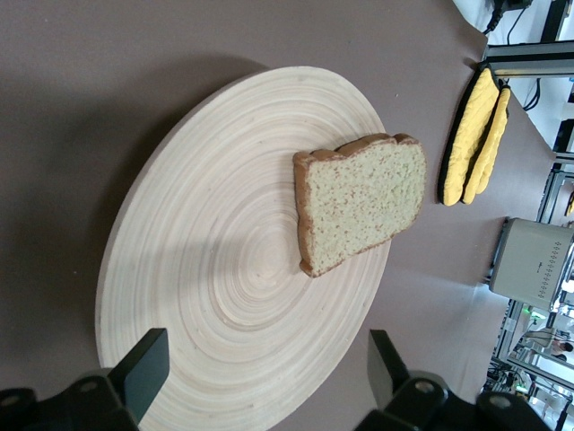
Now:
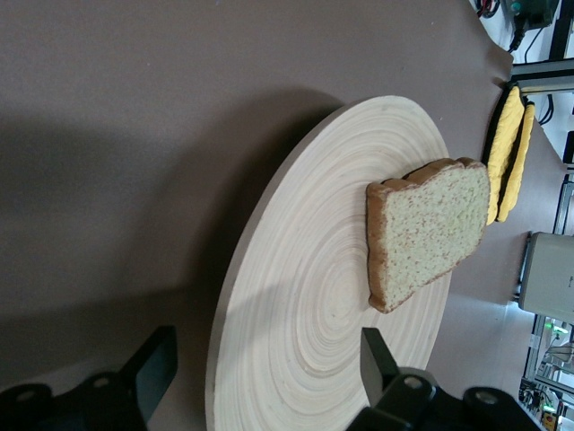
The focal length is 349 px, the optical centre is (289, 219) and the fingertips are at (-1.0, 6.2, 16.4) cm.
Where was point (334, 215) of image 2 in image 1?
[255, 180]
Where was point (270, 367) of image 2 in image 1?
[180, 314]
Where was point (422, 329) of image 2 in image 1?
[357, 297]
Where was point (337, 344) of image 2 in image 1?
[262, 302]
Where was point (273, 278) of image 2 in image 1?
[181, 233]
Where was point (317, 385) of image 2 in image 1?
[238, 337]
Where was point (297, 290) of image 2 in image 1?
[213, 247]
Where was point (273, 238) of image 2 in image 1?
[172, 194]
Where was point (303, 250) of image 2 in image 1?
[219, 210]
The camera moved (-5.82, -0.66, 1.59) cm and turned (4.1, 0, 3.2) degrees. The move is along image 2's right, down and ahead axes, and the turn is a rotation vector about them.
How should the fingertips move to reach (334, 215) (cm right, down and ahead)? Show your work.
In image 1: (255, 180)
Lens distortion: small
With the camera's turn undone = (255, 180) rotated by (-4.1, 0, -3.2) degrees = (254, 207)
Shift in x = 254 − 334 = -80 px
Pixels from centre = 254 − 289 = -35 px
Depth = (focal length × move right − pixels from centre × move ahead) ÷ shift = (349 × (-5.82) − (-35) × 1.59) ÷ (-80) = (-2031.18 − (-55.65)) ÷ (-80) = -1975.53 ÷ (-80) = 24.7 cm
Right of the camera = (x − centre x) × depth ÷ focal length = (334 − 289) × 24.7 ÷ 349 = 3.2 cm
Down from the camera = (y − centre y) × depth ÷ focal length = (215 − 219) × 24.7 ÷ 349 = -0.3 cm
From the fingertips = (right, down, depth) − fingertips = (3.2, -0.3, 24.7) − (-1.0, 6.2, 16.4) = (4.2, -6.5, 8.3) cm
Between the fingers? no
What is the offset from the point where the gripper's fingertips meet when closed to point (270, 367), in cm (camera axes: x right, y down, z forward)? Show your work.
In image 1: (180, 314)
Lens distortion: small
With the camera's turn undone = (180, 314) rotated by (-4.1, 0, -3.2) degrees = (184, 348)
Shift in x = 184 − 270 = -86 px
Pixels from centre = 184 − 289 = -105 px
Depth = (focal length × move right − pixels from centre × move ahead) ÷ shift = (349 × (-5.82) − (-105) × 1.59) ÷ (-86) = (-2031.18 − (-166.95)) ÷ (-86) = -1864.23 ÷ (-86) = 21.7 cm
Right of the camera = (x − centre x) × depth ÷ focal length = (270 − 289) × 21.7 ÷ 349 = -1.2 cm
Down from the camera = (y − centre y) × depth ÷ focal length = (367 − 219) × 21.7 ÷ 349 = 9.2 cm
From the fingertips = (right, down, depth) − fingertips = (-1.2, 9.2, 21.7) − (-1.0, 6.2, 16.4) = (-0.2, 3.0, 5.3) cm
Between the fingers? no
